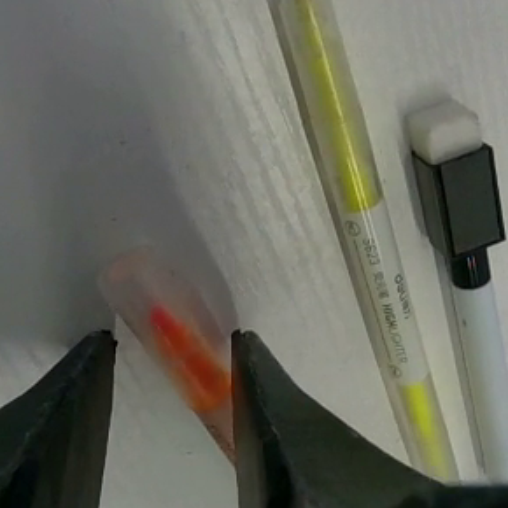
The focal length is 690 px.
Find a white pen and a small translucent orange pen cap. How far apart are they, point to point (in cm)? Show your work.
White pen: pixel (454, 162), depth ≈ 13.6 cm
Small translucent orange pen cap: pixel (162, 307), depth ≈ 14.7 cm
Gap in the image plane ≈ 6.6 cm
Depth gap = 14.7 - 13.6 = 1.1 cm
Straight-line distance = sqrt(gap in the image plane^2 + depth gap^2) = sqrt(6.6^2 + 1.1^2) = 6.7 cm
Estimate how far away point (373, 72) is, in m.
0.14
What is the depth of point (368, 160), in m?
0.14
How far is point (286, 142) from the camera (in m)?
0.14
